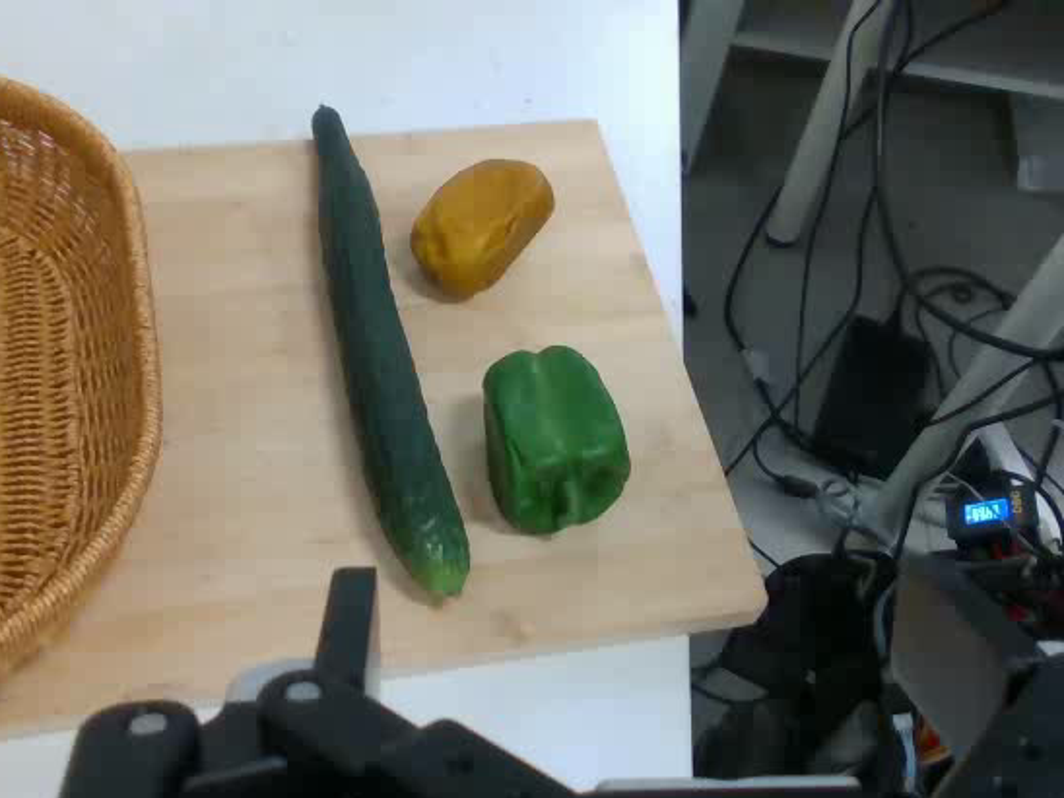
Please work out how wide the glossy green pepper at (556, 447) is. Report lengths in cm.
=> 6.7
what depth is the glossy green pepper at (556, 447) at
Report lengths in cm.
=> 55.7
